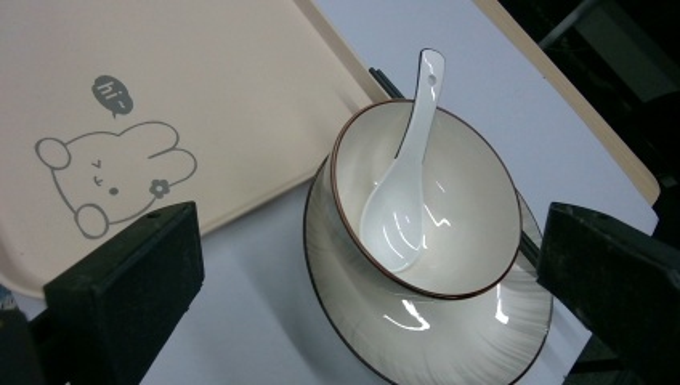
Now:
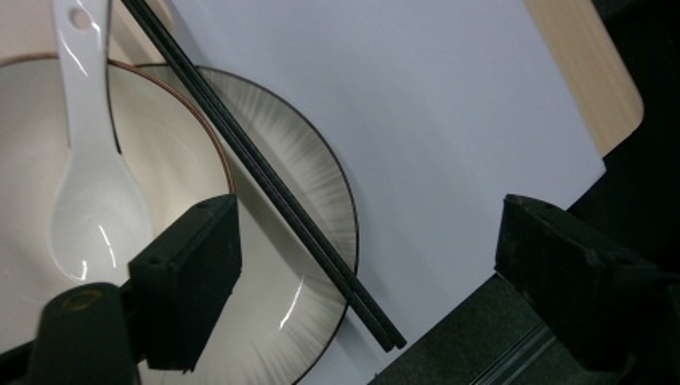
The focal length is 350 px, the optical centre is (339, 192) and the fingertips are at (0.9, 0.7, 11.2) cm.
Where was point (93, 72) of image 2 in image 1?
[428, 113]
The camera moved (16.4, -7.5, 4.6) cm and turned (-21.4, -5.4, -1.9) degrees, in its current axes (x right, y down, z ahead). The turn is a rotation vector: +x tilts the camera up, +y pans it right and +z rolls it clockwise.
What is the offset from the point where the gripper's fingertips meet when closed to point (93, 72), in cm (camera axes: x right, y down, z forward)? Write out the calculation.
Same point in image 1: (428, 113)
Lens distortion: small
With the camera's turn undone = (428, 113) rotated by (21.4, 5.4, 1.9) degrees = (490, -46)
Parallax in x = 490 - 93 = 397 px
Pixels from centre = 490 - 339 = 151 px
Depth = (focal length * move right - pixels from centre * move ahead) / parallax = (350 * 16.4 - 151 * 4.6) / 397 = (5740 - 694.6) / 397 = 5045.4 / 397 = 12.7 cm
Right of the camera = (x - centre x) * depth / focal length = (93 - 339) * 12.7 / 350 = -8.9 cm
Down from the camera = (y - centre y) * depth / focal length = (72 - 192) * 12.7 / 350 = -4.4 cm
Offset = (right, down, depth) - fingertips = (-8.9, -4.4, 12.7) - (0.9, 0.7, 11.2) = (-9.8, -5.1, 1.5) cm
Between the fingers? no
